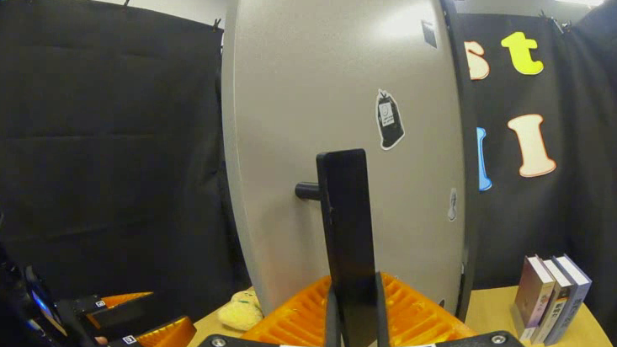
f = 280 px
The camera sees the spot at pixel column 204, row 90 at a depth of 56.1 centimetres.
Seen from the camera, the spot at pixel column 564, row 150 lies at a depth of 28.5 centimetres.
Seen from the camera, of the spot at pixel column 485, row 286 and the spot at pixel column 135, row 216 the further one is the spot at pixel column 135, row 216.
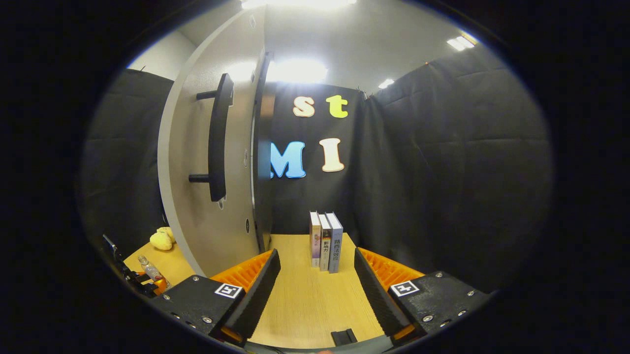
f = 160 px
The camera sees the spot at pixel column 433, row 223 at a depth of 22.4 centimetres.
Seen from the camera, the spot at pixel column 444, row 190 lies at a depth of 21.0 centimetres.
Seen from the camera, of the spot at pixel column 367, row 136 and the spot at pixel column 320, row 237 the further one is the spot at pixel column 367, row 136.
